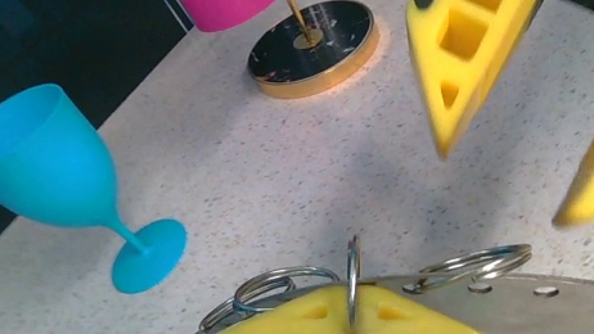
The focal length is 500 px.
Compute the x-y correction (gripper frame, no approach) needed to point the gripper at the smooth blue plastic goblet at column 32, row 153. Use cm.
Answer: You'd move 20.3 cm to the left and 8.1 cm down.
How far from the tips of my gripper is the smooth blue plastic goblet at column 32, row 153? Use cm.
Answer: About 29.7 cm straight-line.
